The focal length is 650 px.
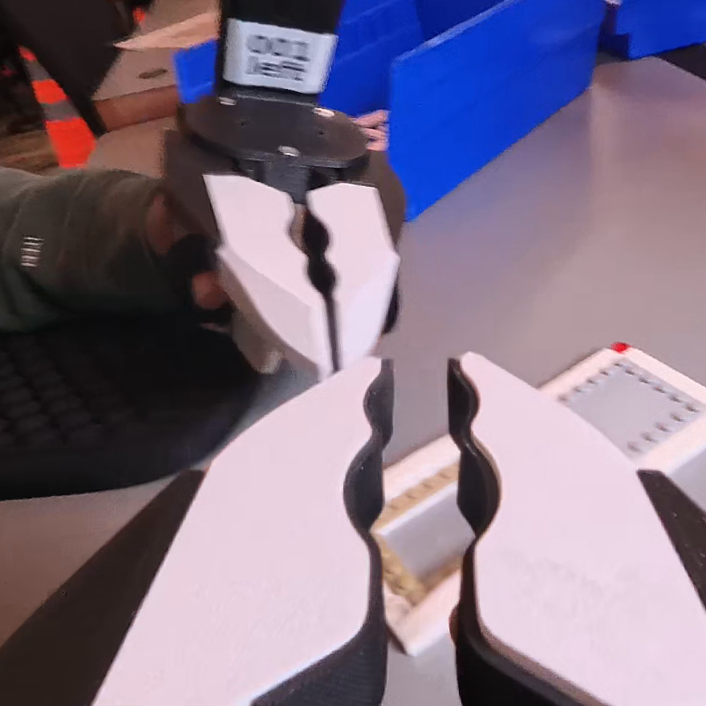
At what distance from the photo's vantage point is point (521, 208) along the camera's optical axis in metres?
0.426

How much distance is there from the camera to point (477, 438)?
0.325 ft

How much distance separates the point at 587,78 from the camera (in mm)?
560

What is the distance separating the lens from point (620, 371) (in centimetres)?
27.4

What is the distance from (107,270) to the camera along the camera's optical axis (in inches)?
14.12

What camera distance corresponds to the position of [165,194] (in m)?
0.240

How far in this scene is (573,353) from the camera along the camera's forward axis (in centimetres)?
30.0

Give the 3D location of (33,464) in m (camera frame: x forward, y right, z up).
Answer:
(0.301, -0.139, -0.052)

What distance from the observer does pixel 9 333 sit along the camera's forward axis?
15.21 inches

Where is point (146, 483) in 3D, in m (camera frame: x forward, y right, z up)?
(0.298, -0.090, -0.060)

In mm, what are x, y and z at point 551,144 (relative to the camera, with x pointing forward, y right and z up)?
(495, 156, 156)

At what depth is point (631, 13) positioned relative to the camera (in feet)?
1.896
